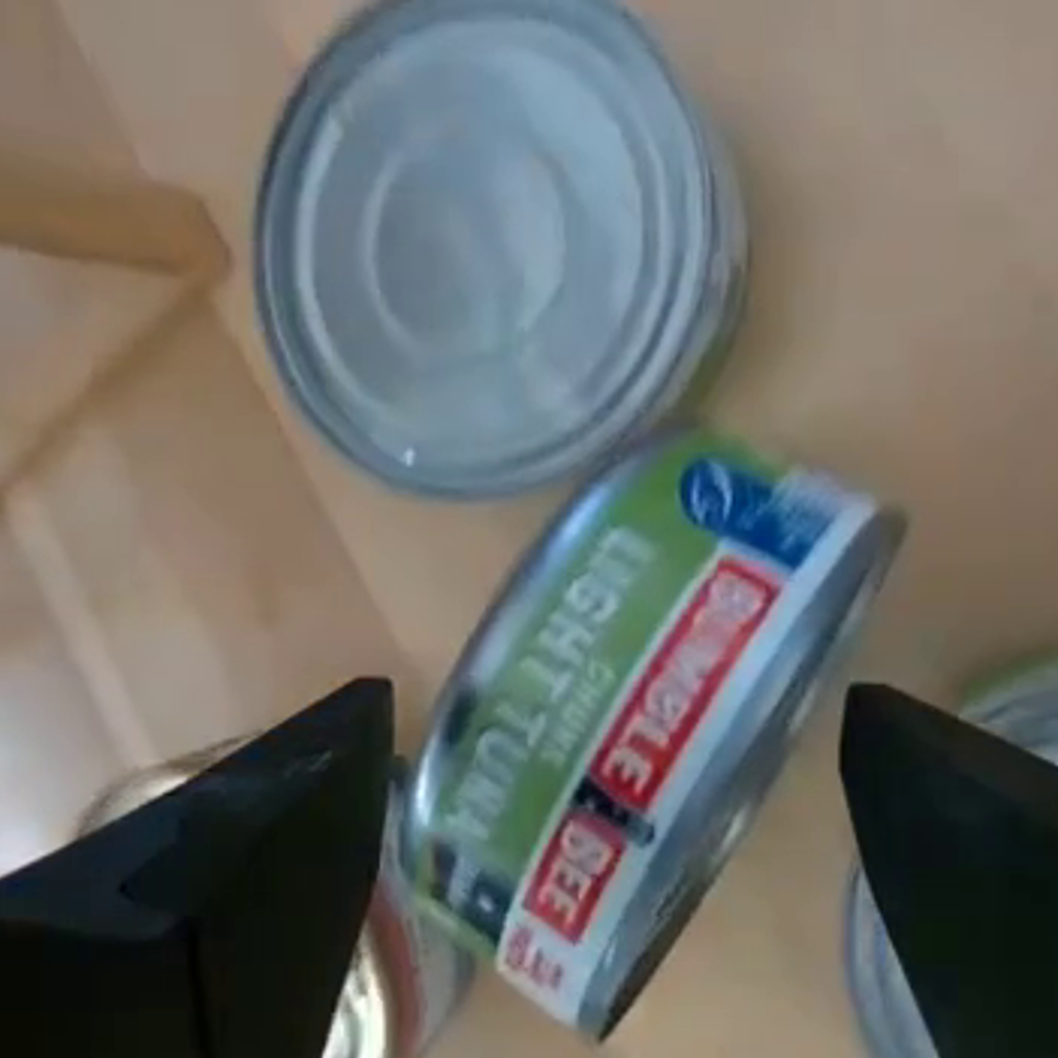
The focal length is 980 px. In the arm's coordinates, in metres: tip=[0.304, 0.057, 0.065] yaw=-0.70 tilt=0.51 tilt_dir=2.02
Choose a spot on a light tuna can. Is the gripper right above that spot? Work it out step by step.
Light tuna can: at (631, 739)
Going straight down, the gripper lands at: (623, 722)
Offset right in the picture ~ 0.002 m
Offset up in the picture ~ -0.001 m
Picture right, in the arm's axes = (cos(yaw), sin(yaw)) = (cos(-0.70), sin(-0.70)) = (0.765, -0.644)
Picture up, in the arm's axes = (-sin(yaw), cos(yaw)) = (0.644, 0.765)
Move = offset right * picture right + offset up * picture up = 0.002 * (0.765, -0.644) + (-0.001) * (0.644, 0.765) = (0.001, -0.002) m
Target = tip + move = (0.304, 0.057) + (0.001, -0.002) = (0.305, 0.055) m
Distance to move = sqrt(0.001**2 + (-0.002)**2) = 0.002 m
Lined up (within 0.02 m)? 0.002 < 0.02, so yes
